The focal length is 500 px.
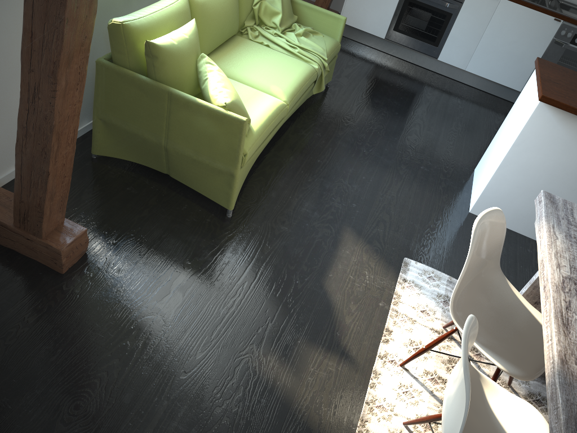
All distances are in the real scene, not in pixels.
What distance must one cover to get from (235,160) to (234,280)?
61cm

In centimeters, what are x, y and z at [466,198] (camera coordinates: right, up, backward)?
(127, 13, -356)

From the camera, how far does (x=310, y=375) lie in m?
2.16

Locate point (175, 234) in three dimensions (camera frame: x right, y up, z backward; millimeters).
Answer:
(-584, -95, -2585)

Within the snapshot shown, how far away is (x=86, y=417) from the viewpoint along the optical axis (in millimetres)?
1800

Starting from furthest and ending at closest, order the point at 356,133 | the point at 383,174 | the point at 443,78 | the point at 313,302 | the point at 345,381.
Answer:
the point at 443,78 > the point at 356,133 > the point at 383,174 > the point at 313,302 > the point at 345,381

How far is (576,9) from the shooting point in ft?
16.7

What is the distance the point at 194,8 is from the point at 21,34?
1037 mm

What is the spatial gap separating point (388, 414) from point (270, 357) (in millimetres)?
549

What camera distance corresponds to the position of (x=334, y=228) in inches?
116

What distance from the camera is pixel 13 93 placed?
7.76 ft

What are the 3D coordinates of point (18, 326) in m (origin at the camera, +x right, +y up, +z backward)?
(-1.08, -0.44, -2.00)

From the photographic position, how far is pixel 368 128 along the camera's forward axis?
13.1ft

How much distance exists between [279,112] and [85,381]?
5.89 feet

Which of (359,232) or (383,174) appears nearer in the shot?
(359,232)

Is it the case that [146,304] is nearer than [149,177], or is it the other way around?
[146,304]

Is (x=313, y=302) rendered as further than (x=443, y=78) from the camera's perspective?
No

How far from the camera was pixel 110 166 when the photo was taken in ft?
9.39

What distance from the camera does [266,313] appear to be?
2.35 metres

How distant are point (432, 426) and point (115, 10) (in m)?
2.69

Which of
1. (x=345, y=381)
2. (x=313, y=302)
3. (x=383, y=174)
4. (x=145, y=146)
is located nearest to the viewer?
(x=345, y=381)

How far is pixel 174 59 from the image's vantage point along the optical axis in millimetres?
2496

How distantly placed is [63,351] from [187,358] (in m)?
0.48
